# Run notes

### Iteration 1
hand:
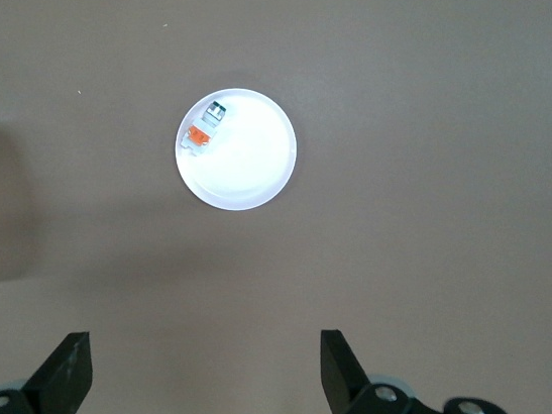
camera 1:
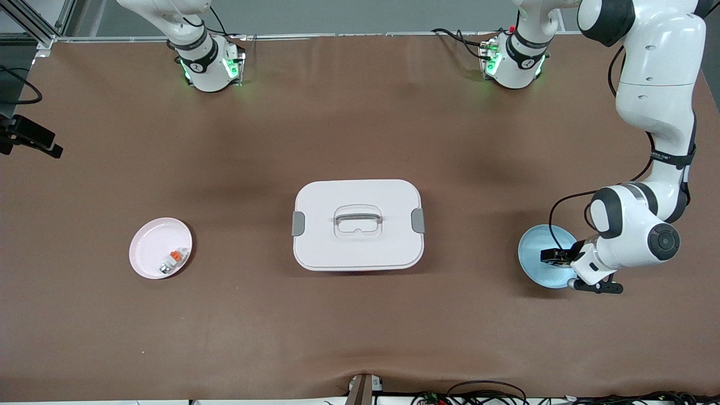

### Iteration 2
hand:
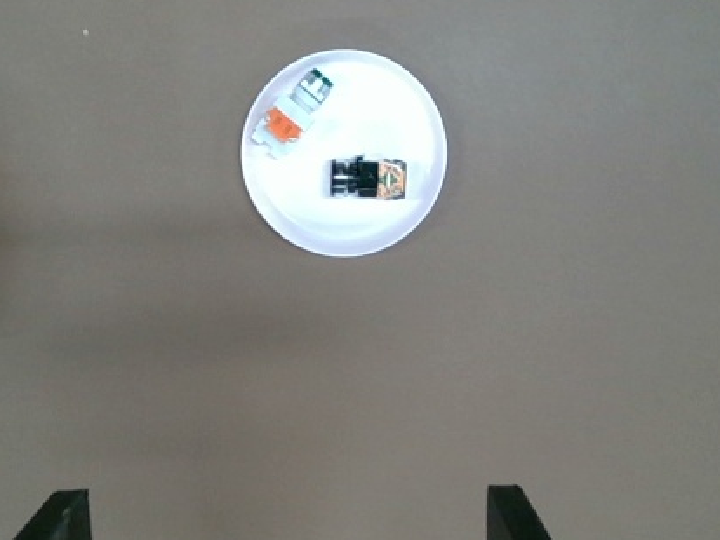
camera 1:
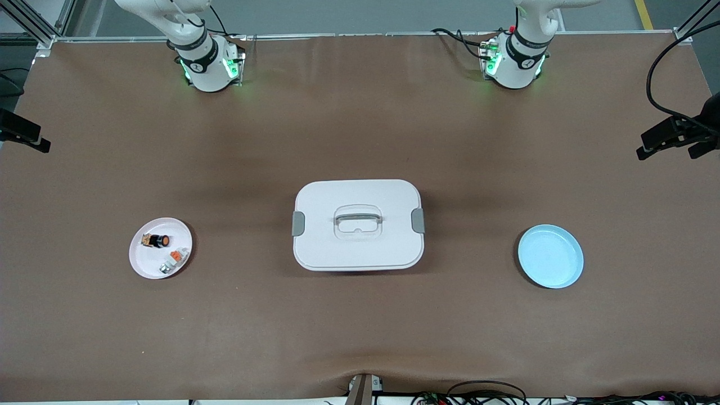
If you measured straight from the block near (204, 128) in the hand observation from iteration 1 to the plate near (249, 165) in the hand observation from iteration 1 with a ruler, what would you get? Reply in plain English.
Roughly 3.6 in.

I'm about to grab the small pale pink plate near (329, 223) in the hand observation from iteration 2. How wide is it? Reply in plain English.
7.3 in

